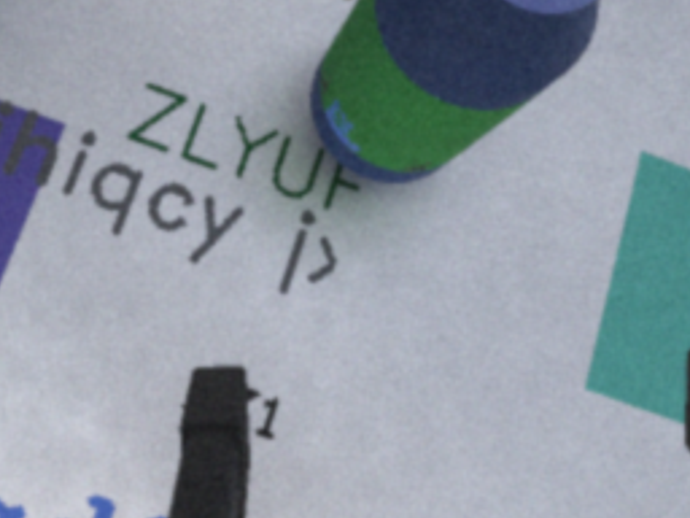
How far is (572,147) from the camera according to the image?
32.6 cm

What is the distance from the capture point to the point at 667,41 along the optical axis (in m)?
0.338

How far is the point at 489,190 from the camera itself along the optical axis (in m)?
0.319

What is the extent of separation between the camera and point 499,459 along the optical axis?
1.013 feet

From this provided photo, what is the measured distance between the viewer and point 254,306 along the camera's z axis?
301 millimetres

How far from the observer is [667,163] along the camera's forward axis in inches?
13.06

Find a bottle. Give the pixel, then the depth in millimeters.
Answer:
[478, 6], 210 millimeters
